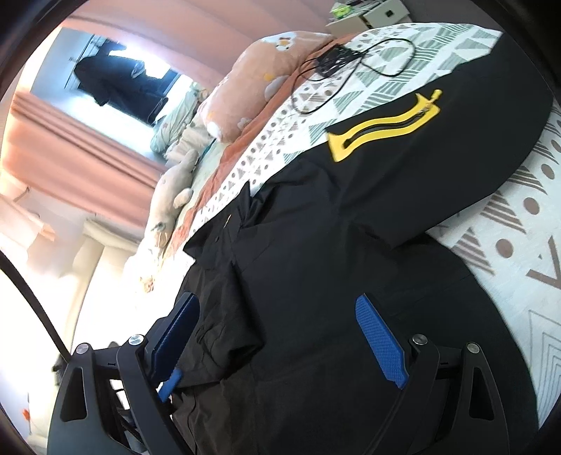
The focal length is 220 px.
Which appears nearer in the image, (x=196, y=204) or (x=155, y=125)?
(x=196, y=204)

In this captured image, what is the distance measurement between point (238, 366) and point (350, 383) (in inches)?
6.57

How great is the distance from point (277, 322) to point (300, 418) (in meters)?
0.11

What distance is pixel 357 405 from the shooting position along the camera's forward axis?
0.13 m

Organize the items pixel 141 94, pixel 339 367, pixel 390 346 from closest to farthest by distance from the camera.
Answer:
pixel 390 346, pixel 339 367, pixel 141 94

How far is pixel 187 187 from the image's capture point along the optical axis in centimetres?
108.4

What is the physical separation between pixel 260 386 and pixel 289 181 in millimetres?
290

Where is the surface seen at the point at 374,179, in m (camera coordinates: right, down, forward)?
(0.097, -0.065, 0.213)

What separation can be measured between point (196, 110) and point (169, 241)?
0.96 m

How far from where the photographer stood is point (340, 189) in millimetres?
247

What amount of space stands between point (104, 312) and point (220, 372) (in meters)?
1.20

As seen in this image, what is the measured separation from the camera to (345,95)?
0.35m

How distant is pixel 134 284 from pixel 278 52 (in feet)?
4.29

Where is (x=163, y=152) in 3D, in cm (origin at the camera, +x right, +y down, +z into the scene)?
(-85.3, -64.3, 137.1)

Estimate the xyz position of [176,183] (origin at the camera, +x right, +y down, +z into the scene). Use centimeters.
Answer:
(-55.4, -30.3, 106.3)

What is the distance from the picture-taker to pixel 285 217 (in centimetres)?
30.6

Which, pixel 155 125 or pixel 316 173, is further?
pixel 155 125

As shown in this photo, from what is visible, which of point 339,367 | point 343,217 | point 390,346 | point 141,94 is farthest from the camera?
point 141,94

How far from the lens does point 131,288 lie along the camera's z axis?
3.407 ft

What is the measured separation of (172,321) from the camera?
3.23 inches

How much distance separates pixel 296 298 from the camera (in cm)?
23.0

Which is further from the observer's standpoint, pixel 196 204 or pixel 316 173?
pixel 196 204

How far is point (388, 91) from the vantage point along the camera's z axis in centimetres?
26.0
